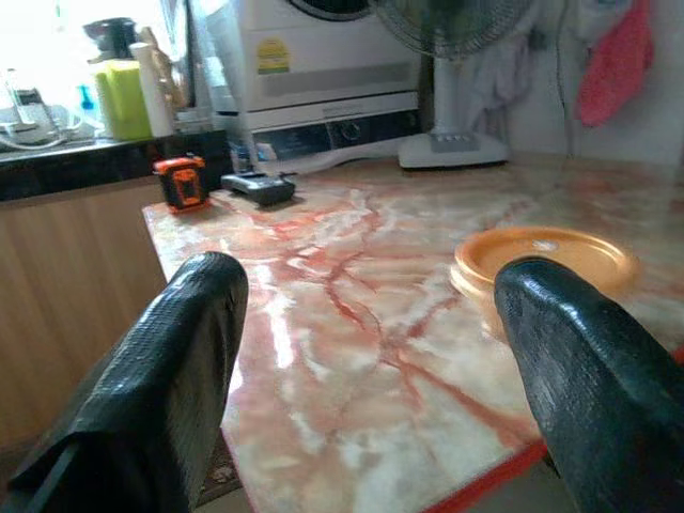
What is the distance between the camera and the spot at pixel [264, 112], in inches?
40.4 inches.
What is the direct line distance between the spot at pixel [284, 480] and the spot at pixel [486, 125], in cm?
105.1 centimeters.
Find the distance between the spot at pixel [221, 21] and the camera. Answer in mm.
973 millimeters.
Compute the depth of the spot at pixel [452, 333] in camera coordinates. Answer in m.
0.316 meters.
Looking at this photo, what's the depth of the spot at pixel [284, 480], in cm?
21.1 centimeters.
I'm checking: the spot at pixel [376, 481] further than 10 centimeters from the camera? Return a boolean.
True
